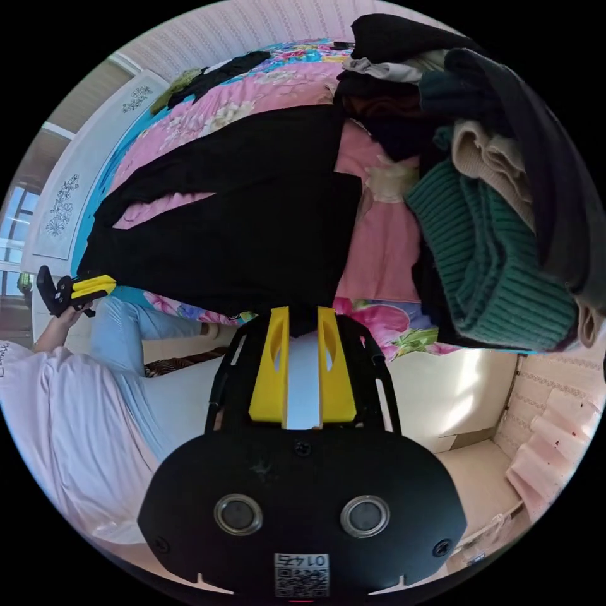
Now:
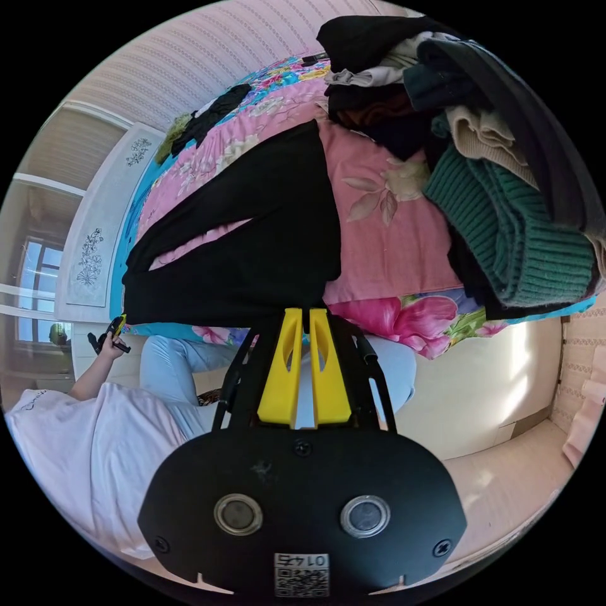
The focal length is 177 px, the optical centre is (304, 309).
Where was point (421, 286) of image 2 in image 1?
[377, 293]
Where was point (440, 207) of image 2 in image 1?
[417, 218]
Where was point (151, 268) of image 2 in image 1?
[118, 225]
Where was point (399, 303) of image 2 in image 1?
[351, 305]
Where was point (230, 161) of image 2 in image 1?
[220, 125]
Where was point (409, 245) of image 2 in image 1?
[374, 249]
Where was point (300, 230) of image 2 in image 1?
[264, 210]
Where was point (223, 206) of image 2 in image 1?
[196, 169]
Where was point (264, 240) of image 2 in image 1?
[227, 213]
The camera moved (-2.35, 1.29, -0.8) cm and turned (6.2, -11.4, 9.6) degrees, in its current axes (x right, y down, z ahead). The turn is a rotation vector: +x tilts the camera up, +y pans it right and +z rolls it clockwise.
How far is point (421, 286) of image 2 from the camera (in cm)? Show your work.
Match in image 1: (377, 293)
Lens distortion: too large to triangulate
Depth by eye ≈ 20.2 cm
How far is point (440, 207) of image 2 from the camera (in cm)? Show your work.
Match in image 1: (417, 218)
Lens distortion: too large to triangulate
Depth by eye ≈ 16.7 cm
